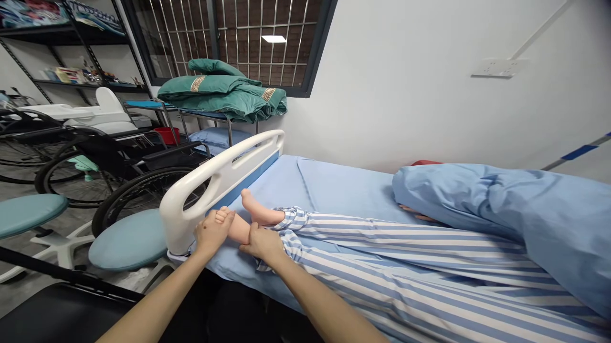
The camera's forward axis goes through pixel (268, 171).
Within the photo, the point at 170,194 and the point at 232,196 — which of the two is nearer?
the point at 170,194

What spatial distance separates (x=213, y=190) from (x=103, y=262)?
1.452 feet

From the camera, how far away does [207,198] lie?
43.5cm

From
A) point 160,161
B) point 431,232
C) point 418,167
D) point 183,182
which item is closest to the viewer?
point 183,182

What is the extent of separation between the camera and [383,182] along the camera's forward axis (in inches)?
33.18

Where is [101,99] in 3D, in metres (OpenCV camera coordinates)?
(-1.208, -0.689, 1.072)

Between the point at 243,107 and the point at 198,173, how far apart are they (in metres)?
0.73

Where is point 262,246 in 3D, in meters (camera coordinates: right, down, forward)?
(-0.013, 0.238, 0.352)

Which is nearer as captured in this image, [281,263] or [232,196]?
[281,263]

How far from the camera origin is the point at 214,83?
917 mm

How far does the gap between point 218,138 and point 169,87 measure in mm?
555

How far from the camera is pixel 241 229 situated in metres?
0.40

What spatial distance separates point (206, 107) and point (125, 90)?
1.28 m

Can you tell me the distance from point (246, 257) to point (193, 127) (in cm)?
195.3

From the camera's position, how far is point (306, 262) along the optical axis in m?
0.34

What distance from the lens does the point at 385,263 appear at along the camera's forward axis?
41.2 centimetres

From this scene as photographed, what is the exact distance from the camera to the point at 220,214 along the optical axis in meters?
0.37

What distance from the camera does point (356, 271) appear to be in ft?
1.06

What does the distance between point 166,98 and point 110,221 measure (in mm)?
1166

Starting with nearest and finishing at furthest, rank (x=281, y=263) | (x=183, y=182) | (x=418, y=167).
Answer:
(x=281, y=263) < (x=183, y=182) < (x=418, y=167)

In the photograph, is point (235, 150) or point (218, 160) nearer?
point (218, 160)

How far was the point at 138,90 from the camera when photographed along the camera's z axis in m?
1.62

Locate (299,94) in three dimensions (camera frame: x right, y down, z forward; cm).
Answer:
(25.2, -80.9, 118.1)
